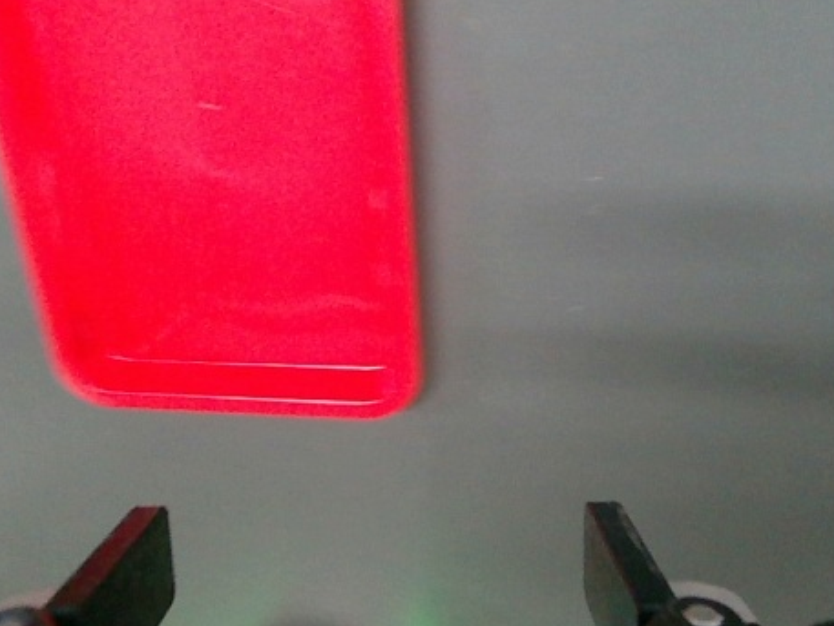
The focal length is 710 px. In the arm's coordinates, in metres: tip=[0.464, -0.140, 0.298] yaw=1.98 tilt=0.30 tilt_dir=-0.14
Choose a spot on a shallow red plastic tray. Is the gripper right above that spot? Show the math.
Shallow red plastic tray: at (187, 39)
Where the gripper would land: (485, 219)
Offset right in the image ≈ -0.184 m
Offset up in the image ≈ 0.113 m
Image right, in the arm's axes = (cos(yaw), sin(yaw)) = (cos(1.98), sin(1.98)) = (-0.398, 0.917)
Image up, in the arm's axes = (-sin(yaw), cos(yaw)) = (-0.917, -0.398)
Move = offset right · image right + offset up · image up = -0.184 · (-0.398, 0.917) + 0.113 · (-0.917, -0.398) = (-0.030, -0.214) m
New position = tip + move = (0.464, -0.140) + (-0.030, -0.214) = (0.434, -0.354) m
Distance to move = √((-0.030)² + (-0.214)²) = 0.216 m
Lined up (within 0.02 m)? 0.216 ≥ 0.02, so no
